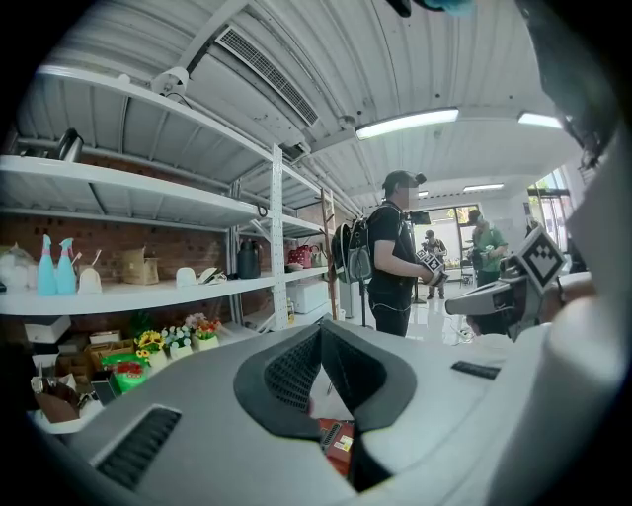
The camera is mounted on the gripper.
<question>Please compute the straight-line distance between the point at 370,171 and the point at 416,328. (in metres)</question>
<answer>My estimate is 2.95 meters.</answer>
<question>How much distance separates the camera from the point at 361,204? (in metres)</question>
<answer>The camera is 4.66 meters from the point at 361,204.</answer>
<question>Estimate how far from the lens the point at 416,328 is. (in metres)</question>
<answer>Close to 1.86 meters.</answer>
<question>What distance is there between the point at 207,260 and the point at 356,154? (in metres)</question>
<answer>Around 2.65 meters, point to point.</answer>
<question>Which sits further from the lens, the point at 370,171 or the point at 356,154?</question>
<answer>Probably the point at 370,171.</answer>
